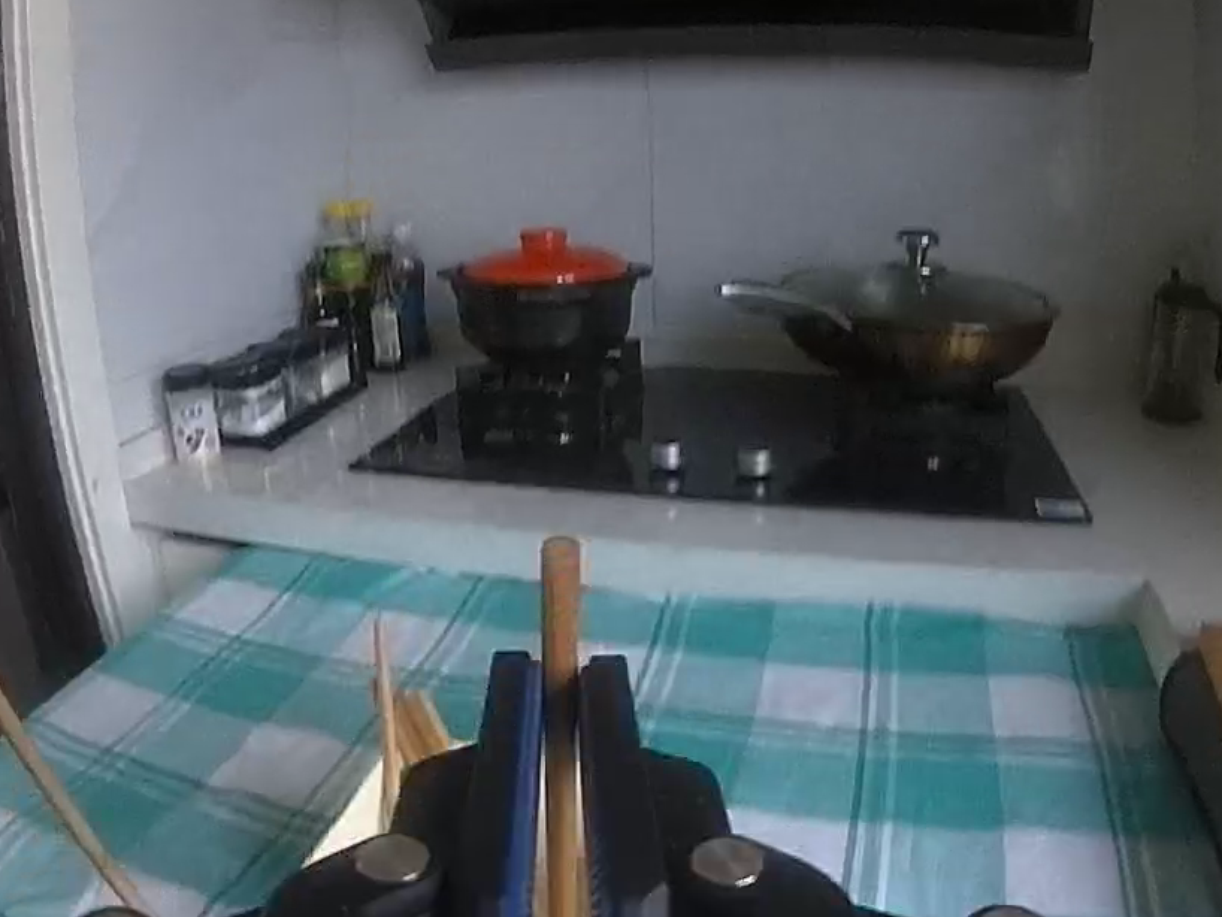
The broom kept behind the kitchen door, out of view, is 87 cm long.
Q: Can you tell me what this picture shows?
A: It shows a kitchen scene where a black gripper holds a wooden stick over a checked cloth, with a stove and cookware behind it.
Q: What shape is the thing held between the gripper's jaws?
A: It is a long, thin rod with a rounded tip.
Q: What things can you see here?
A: I can see a lidded pot, a lidded pan, a black stove with knobs, bottles, seasoning jars, a checked cloth, wooden sticks and a black gripper.
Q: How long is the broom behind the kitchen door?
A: The broom is 87 cm long.
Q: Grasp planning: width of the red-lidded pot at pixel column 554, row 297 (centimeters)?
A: 20.3 centimetres
